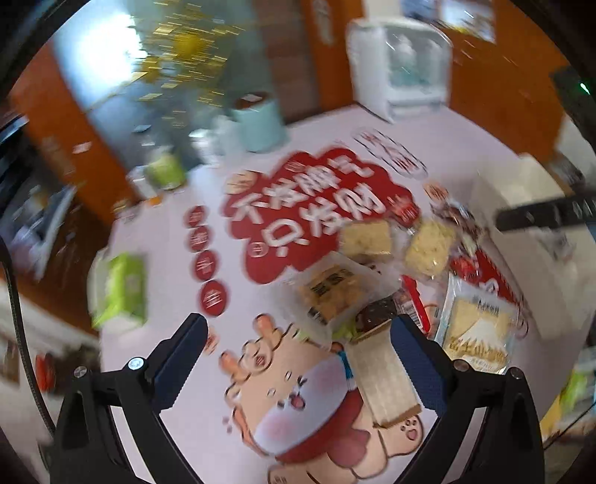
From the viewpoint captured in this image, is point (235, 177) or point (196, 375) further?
point (235, 177)

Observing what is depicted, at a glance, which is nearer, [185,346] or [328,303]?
[185,346]

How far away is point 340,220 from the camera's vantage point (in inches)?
14.23

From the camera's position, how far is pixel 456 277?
0.817ft

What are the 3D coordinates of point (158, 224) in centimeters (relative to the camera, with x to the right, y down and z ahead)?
(-31.5, -6.4, 45.5)

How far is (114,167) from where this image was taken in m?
0.439

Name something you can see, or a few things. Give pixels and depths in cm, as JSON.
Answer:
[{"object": "wafer bar", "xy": [383, 376], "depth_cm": 20.6}]

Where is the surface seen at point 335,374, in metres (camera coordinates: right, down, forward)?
(0.046, 0.147, 0.244)

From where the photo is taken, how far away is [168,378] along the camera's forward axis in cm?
6.7

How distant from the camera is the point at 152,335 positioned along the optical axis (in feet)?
1.021

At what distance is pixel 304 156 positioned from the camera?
1.554 ft

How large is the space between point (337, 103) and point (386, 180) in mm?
381

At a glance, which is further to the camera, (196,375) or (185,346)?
(196,375)

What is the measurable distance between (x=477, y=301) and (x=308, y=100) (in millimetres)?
657

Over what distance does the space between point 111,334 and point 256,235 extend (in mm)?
363

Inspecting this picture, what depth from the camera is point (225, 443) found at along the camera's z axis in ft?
0.689

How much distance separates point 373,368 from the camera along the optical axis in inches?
8.30

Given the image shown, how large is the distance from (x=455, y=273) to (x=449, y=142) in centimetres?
38.5
